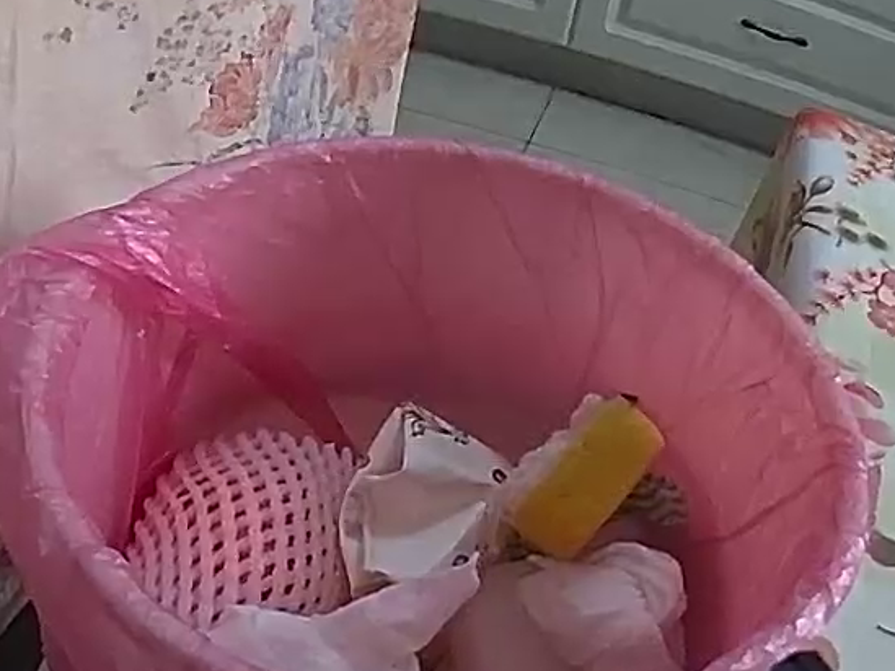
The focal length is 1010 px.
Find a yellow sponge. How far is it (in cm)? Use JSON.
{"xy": [612, 445], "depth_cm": 31.8}
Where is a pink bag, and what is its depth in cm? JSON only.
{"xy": [339, 284], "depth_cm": 38.2}
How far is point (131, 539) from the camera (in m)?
0.352
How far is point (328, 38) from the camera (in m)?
0.586
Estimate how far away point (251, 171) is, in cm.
33.3
